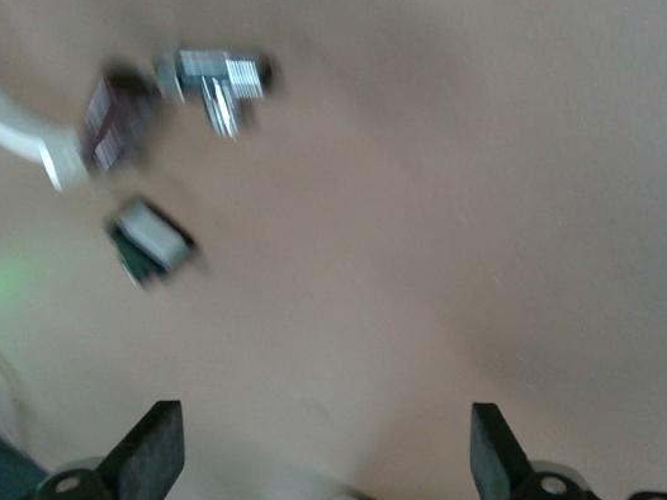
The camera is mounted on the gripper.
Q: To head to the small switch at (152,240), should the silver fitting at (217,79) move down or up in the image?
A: down
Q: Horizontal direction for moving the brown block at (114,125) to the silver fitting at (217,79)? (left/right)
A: right
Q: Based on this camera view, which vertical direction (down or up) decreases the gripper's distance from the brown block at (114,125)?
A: up
